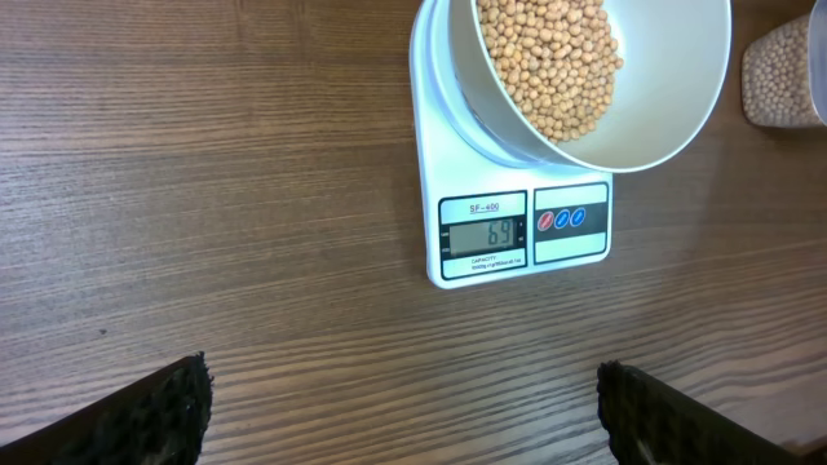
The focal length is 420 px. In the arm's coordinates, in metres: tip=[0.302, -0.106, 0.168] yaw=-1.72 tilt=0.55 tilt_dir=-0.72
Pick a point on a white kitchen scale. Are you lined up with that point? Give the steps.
White kitchen scale: pixel (518, 208)
Going straight down, the gripper lands at: (323, 284)
Error right in the picture ≈ 0.130 m
Error up in the picture ≈ 0.052 m
Picture right, in the arm's axes = (cos(yaw), sin(yaw)) = (cos(-1.72), sin(-1.72)) = (-0.149, -0.989)
Picture up, in the arm's axes = (-sin(yaw), cos(yaw)) = (0.989, -0.149)
Move = error right · picture right + error up · picture up = 0.130 · (-0.149, -0.989) + 0.052 · (0.989, -0.149) = (0.032, -0.136) m
New position = tip + move = (0.302, -0.106) + (0.032, -0.136) = (0.334, -0.242) m
Length of the move = √(0.032² + (-0.136)²) = 0.140 m
Lined up (within 0.02 m)? 0.140 ≥ 0.02, so no
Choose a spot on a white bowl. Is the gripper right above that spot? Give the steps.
White bowl: pixel (673, 32)
Going straight down, the gripper lands at: (323, 284)
Error right in the picture ≈ 0.202 m
Error up in the picture ≈ 0.161 m
Picture right, in the arm's axes = (cos(yaw), sin(yaw)) = (cos(-1.72), sin(-1.72)) = (-0.149, -0.989)
Picture up, in the arm's axes = (-sin(yaw), cos(yaw)) = (0.989, -0.149)
Move = error right · picture right + error up · picture up = 0.202 · (-0.149, -0.989) + 0.161 · (0.989, -0.149) = (0.129, -0.224) m
New position = tip + move = (0.302, -0.106) + (0.129, -0.224) = (0.431, -0.330) m
Length of the move = √(0.129² + (-0.224)²) = 0.258 m
Lined up (within 0.02 m)? 0.258 ≥ 0.02, so no
